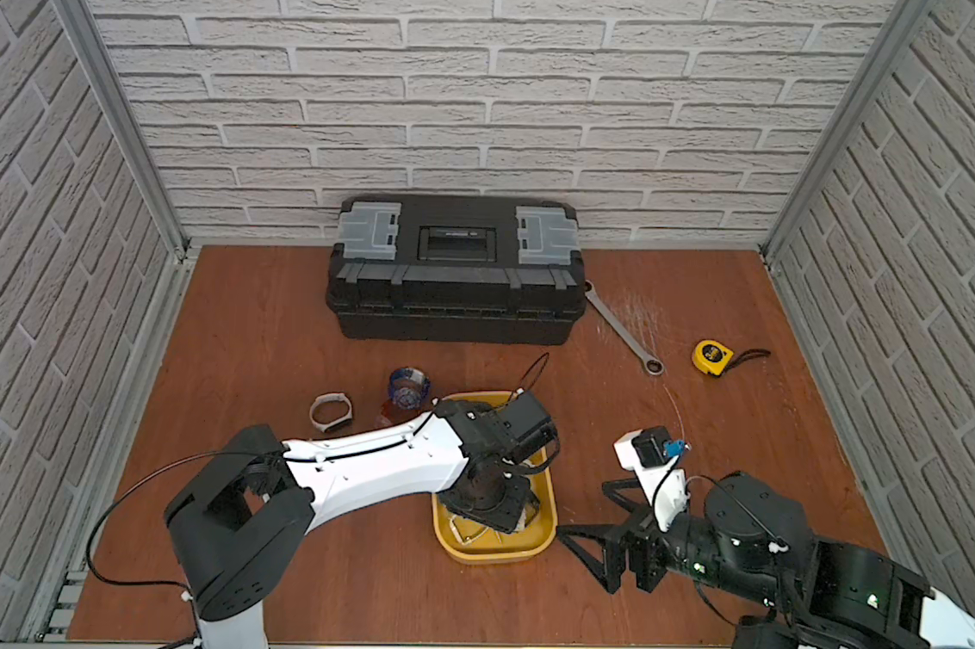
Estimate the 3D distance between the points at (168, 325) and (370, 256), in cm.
43.1
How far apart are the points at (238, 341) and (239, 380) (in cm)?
8.0
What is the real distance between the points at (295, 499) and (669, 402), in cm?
73.2
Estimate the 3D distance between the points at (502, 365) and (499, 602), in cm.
37.4
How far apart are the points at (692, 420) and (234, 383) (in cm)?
74.4
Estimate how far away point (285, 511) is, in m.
0.451
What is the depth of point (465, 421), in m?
0.627
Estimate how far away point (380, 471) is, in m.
0.539
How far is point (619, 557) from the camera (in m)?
0.585
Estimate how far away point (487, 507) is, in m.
0.731
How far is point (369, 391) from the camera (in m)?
1.021
